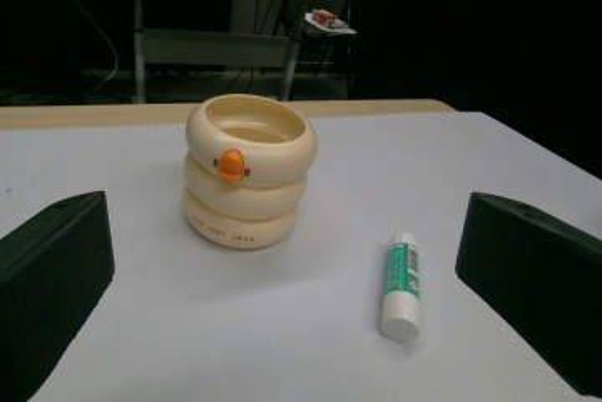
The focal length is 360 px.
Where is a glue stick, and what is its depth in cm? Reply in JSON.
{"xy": [400, 300], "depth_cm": 26.4}
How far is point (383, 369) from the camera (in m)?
0.243
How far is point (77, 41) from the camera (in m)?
1.400
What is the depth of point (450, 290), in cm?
31.0
